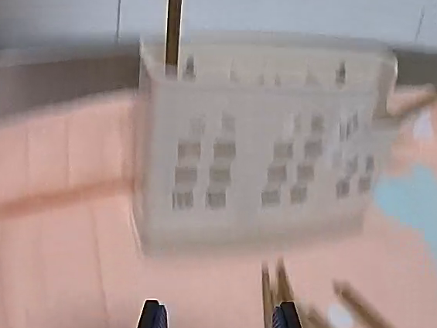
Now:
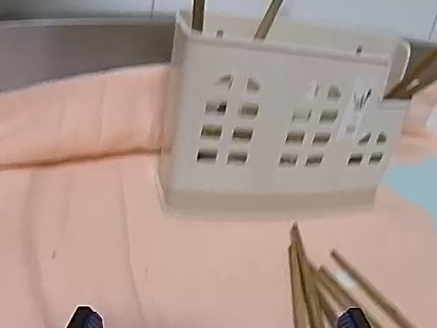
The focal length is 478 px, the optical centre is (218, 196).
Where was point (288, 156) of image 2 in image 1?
[270, 191]
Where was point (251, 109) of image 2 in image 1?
[228, 147]
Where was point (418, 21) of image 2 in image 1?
[402, 24]
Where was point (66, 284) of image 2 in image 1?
out of view
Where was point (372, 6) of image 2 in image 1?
[353, 13]
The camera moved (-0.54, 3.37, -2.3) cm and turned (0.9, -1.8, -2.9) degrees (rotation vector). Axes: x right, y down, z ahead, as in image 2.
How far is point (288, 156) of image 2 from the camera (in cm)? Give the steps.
Same point in image 1: (270, 191)
Lens distortion: small
Corrected for the turn = (270, 191) rotated by (-0.9, 1.8, 2.9) degrees = (285, 202)
Disparity in y = 202 - 156 = 46 px
Pixels from centre = 202 - 196 = 6 px
Depth = (focal length * move down - pixels from centre * move ahead) / disparity = (478 * 3.37 - 6 * (-2.3)) / 46 = (1610.86 - (-13.8)) / 46 = 1624.66 / 46 = 35.3 cm
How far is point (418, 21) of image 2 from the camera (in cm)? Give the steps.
Same point in image 1: (402, 24)
Lens distortion: too large to triangulate
Depth: about 49.2 cm
